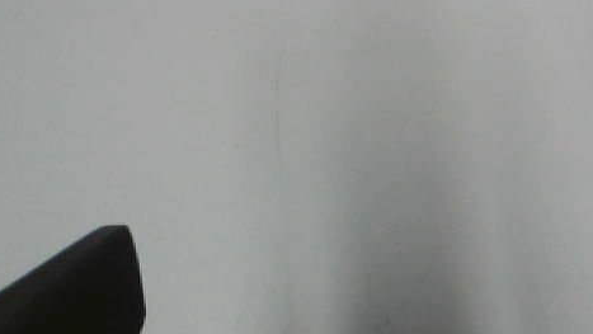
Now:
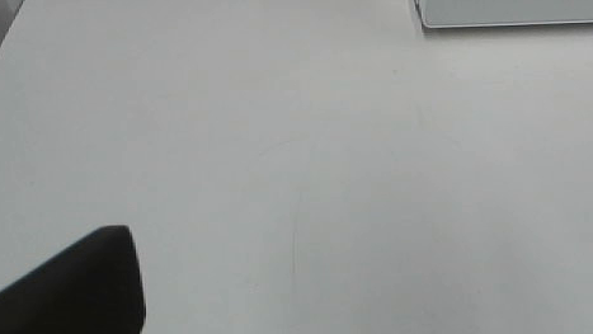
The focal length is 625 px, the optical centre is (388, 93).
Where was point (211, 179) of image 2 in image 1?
[176, 29]
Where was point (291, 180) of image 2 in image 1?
[272, 34]
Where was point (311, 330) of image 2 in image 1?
[299, 213]
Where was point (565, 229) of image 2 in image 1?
[586, 104]
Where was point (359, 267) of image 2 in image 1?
[353, 143]
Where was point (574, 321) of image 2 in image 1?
[584, 210]
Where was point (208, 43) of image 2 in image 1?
out of view
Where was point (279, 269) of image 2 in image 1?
[262, 143]
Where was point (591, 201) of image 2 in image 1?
out of view
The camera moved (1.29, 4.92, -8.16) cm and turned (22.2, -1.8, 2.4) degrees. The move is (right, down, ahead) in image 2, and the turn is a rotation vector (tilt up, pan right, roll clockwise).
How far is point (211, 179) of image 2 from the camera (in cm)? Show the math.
Match in image 1: (176, 29)
Lens distortion: small
Without the rotation = (176, 29) rotated by (-22.2, 1.8, -2.4) degrees = (193, 285)
Disparity in y = 285 − 179 = 106 px
Pixels from centre = 285 − 93 = 192 px
Depth = (focal length × move down − pixels from centre × move ahead) ÷ disparity = (625 × 4.92 − 192 × (-8.16)) ÷ 106 = (3075 − (-1566.72)) ÷ 106 = 4641.72 ÷ 106 = 43.8 cm
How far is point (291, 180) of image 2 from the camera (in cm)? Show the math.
Match in image 1: (272, 34)
Lens distortion: small
Without the rotation = (272, 34) rotated by (-22.2, 1.8, -2.4) degrees = (291, 286)
Disparity in y = 286 − 180 = 106 px
Pixels from centre = 286 − 93 = 193 px
Depth = (focal length × move down − pixels from centre × move ahead) ÷ disparity = (625 × 4.92 − 193 × (-8.16)) ÷ 106 = (3075 − (-1574.88)) ÷ 106 = 4649.88 ÷ 106 = 43.9 cm
